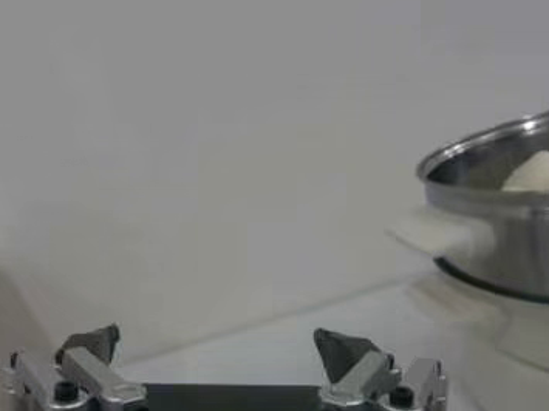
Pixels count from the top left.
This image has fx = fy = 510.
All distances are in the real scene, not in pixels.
1. how far pixel <288, 264> from pixel <491, 14>
Tell me briefly.
approx 43.0 centimetres
2. what is distance of pixel <104, 285> to the camera
Tell me briefly.
Close to 69.1 centimetres.
3. Pixel <498, 391> or pixel <521, 44>: which one is farther away from the camera? Tell me briefly.
pixel <521, 44>
4. From this vantage point, how far off is pixel <288, 264>? Tell me briefly.
About 73.9 centimetres from the camera.
5. Say which is nearer to the lens: pixel <447, 317> or pixel <491, 14>. Tell me briefly.
Pixel <447, 317>.
6. What is the depth value of pixel <501, 263>? Tell me briefly.
The depth is 35.4 centimetres.
7. What distance separates pixel <521, 44> from pixel <501, 263>? Tell me briefly.
Somewhere around 49.5 centimetres.
8. I need the actual distance from pixel <104, 285> to pixel <498, 391>, not the on-screen one. Tell me briefly.
Roughly 49.5 centimetres in a straight line.
